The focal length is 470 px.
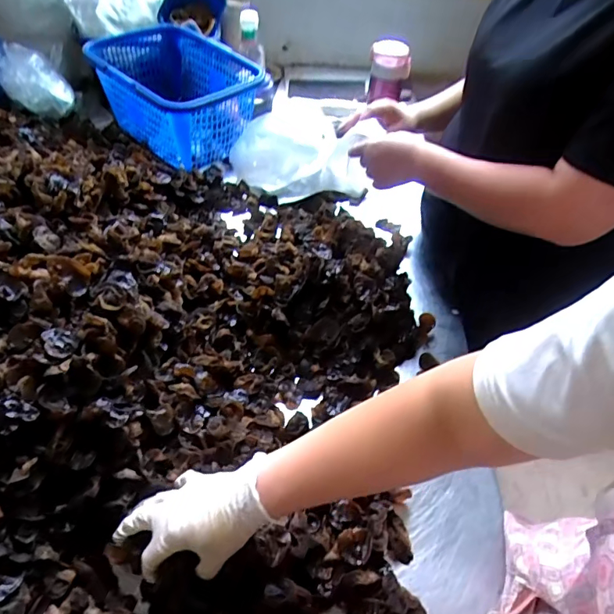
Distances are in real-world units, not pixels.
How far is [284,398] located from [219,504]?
0.712 feet

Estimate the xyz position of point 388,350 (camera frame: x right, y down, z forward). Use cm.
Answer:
(11.3, 6.0, 64.8)

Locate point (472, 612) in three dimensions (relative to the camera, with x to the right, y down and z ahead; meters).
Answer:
(0.173, 0.319, 0.488)

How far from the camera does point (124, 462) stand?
1.660 ft

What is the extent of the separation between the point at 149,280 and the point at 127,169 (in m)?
0.25

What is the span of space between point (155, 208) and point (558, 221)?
58.4 cm

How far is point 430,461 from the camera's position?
0.37 m

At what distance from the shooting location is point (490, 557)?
1.709ft

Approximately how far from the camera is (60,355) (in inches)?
18.83

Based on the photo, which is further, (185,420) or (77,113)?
(77,113)

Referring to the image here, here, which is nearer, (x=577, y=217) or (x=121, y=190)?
(x=577, y=217)

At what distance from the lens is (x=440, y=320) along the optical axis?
72.7 centimetres

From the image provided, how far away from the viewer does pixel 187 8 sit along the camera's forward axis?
1076 millimetres

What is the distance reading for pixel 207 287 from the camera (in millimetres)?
687

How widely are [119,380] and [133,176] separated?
0.36 m

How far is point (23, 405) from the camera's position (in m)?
0.45

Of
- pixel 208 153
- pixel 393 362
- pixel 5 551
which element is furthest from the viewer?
pixel 208 153

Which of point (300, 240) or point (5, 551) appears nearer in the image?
point (5, 551)

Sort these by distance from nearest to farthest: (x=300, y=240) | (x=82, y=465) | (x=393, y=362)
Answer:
(x=82, y=465) → (x=393, y=362) → (x=300, y=240)

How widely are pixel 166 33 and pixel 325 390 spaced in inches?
33.91

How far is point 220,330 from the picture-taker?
0.66 metres

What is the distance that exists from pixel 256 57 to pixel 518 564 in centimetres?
113.1

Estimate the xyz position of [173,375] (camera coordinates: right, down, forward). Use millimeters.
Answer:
(-168, 86, 587)
